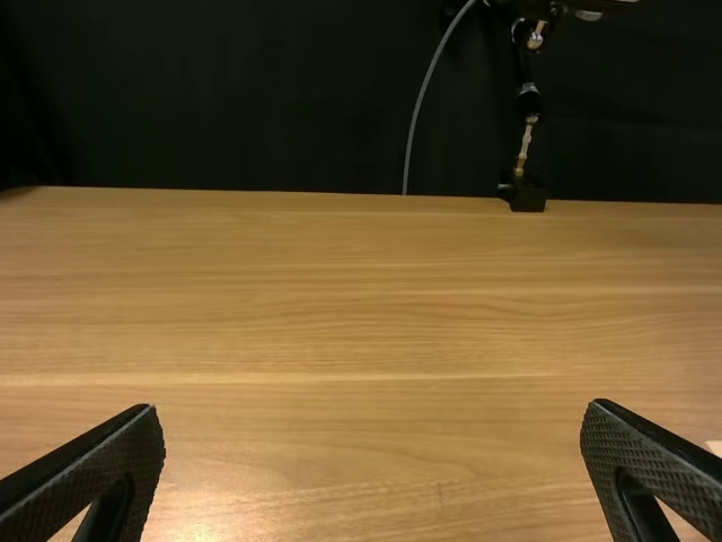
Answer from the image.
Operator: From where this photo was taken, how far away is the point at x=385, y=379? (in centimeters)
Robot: 31.0
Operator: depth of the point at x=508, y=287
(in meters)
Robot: 0.424
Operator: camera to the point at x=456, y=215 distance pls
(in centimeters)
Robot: 56.9
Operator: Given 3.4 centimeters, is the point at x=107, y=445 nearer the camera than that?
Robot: No
